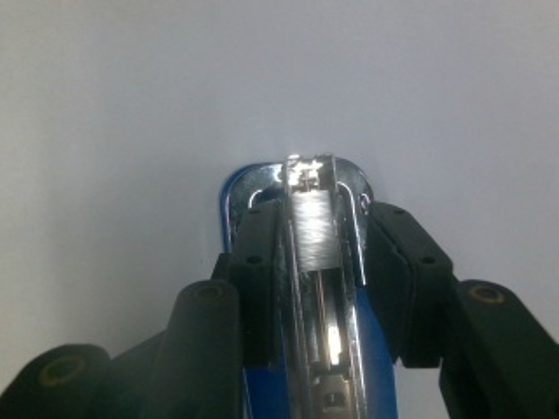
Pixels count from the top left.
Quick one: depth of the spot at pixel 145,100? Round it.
15 centimeters
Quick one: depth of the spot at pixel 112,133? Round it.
15 centimeters
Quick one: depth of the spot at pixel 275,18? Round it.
16 centimeters
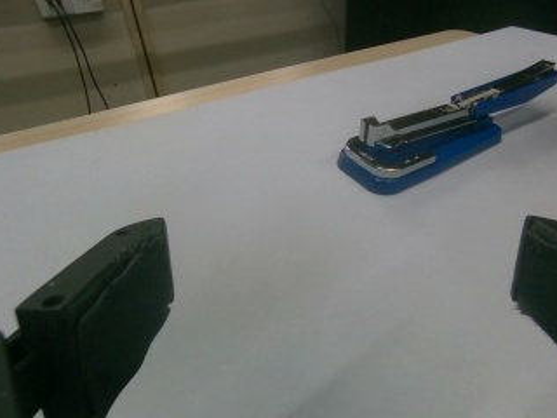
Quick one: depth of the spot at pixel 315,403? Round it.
15 centimeters
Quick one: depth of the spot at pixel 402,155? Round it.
25 centimeters
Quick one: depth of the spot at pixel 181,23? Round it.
136 centimeters
